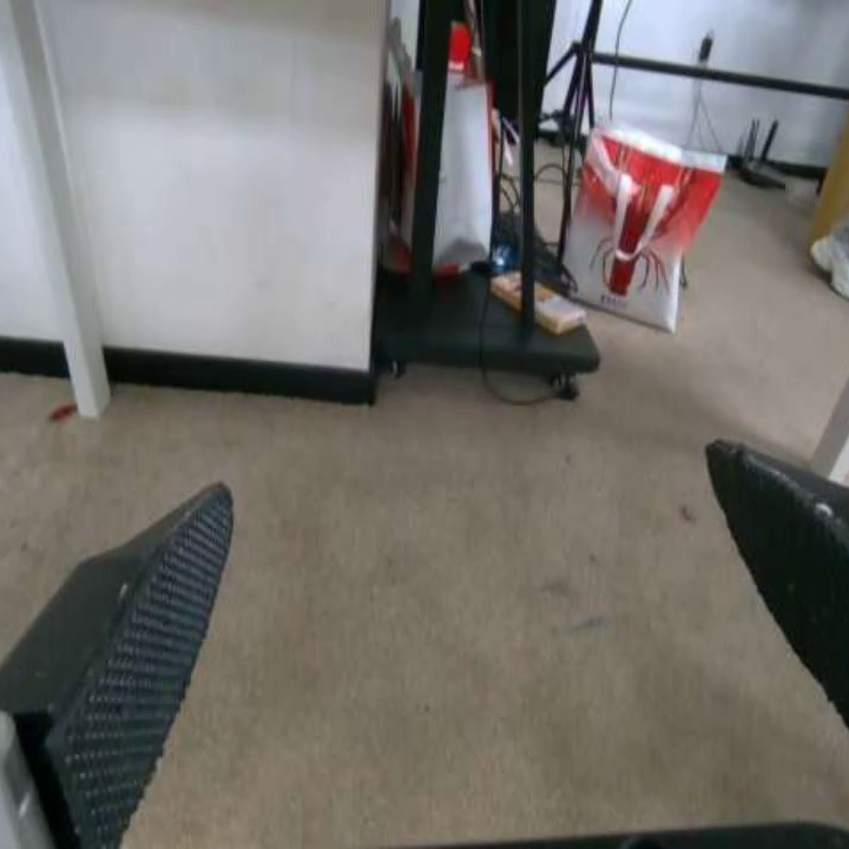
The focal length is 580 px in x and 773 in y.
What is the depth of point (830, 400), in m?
1.193
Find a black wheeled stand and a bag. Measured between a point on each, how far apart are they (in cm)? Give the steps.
Black wheeled stand: at (439, 322), depth ≈ 104.7 cm
Bag: at (647, 190), depth ≈ 123.1 cm
Offset across the image ≈ 51.7 cm
Depth offset = 123.1 − 104.7 = 18.4 cm
Straight-line distance = √(offset across the image² + depth offset²) = √(51.7² + 18.4²) = 54.9 cm
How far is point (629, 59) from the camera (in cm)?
245.8
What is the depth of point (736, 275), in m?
1.678
